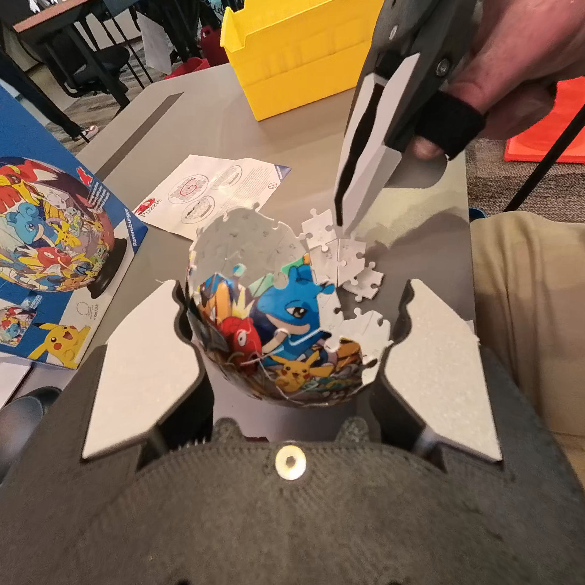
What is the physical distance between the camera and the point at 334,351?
0.324 ft

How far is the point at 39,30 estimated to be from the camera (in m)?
1.650

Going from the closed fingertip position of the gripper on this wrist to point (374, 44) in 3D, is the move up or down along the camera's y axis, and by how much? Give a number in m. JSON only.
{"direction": "up", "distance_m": 0.151}

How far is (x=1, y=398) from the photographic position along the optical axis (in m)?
0.246

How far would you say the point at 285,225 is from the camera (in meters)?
0.183

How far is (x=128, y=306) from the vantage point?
0.890 feet

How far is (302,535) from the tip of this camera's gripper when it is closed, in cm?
11.4

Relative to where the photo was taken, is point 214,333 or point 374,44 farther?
point 374,44

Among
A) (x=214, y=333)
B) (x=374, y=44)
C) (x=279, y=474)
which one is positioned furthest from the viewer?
(x=374, y=44)

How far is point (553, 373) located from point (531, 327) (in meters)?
0.037

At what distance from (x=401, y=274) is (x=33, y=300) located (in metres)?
0.319

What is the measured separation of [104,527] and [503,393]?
0.304 feet

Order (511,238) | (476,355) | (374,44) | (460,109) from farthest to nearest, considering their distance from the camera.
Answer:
(511,238)
(374,44)
(460,109)
(476,355)

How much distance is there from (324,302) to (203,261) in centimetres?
6.8

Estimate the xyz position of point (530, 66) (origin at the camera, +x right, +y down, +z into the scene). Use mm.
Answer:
(123, -117, 127)

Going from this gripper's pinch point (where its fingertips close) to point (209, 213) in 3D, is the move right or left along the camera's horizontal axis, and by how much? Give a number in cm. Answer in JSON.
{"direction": "left", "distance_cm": 10.6}

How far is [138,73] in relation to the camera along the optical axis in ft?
11.414

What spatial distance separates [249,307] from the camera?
9.6cm

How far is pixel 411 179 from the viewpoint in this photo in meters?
0.166

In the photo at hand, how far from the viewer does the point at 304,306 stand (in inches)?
3.59

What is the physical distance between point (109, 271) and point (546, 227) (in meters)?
0.460

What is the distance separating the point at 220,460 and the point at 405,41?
0.204m

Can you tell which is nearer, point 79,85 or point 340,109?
point 340,109

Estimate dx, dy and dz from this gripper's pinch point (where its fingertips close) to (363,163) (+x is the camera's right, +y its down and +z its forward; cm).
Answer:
(4.5, -7.3, 1.5)

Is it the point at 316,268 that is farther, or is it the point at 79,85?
the point at 79,85

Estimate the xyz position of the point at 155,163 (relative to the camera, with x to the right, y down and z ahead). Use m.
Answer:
(-0.242, -0.228, 0.434)

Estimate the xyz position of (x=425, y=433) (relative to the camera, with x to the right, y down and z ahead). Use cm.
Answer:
(3.1, 3.3, 5.8)
